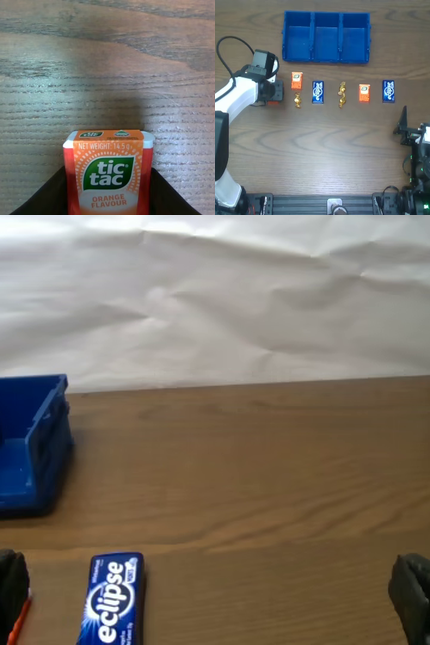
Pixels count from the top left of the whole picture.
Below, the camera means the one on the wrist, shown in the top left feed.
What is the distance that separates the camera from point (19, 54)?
3.52 inches

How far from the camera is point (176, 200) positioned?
2.54 inches

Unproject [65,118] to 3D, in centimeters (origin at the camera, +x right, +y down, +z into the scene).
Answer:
(-2.1, 0.5, 9.5)

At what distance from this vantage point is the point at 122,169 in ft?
0.260

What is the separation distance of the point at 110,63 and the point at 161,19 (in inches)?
1.22

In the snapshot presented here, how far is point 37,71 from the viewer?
91 mm

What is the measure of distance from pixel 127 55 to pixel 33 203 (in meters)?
0.072

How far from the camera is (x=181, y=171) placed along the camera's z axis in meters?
0.102

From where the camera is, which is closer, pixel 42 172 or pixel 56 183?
pixel 56 183

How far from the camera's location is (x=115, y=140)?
77 mm

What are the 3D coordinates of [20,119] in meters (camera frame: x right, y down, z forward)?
(-0.043, 0.006, 0.094)

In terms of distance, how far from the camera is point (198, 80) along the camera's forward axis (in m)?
0.095

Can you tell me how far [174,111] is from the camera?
0.097 metres

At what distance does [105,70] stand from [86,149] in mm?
38

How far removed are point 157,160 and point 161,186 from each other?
27 millimetres
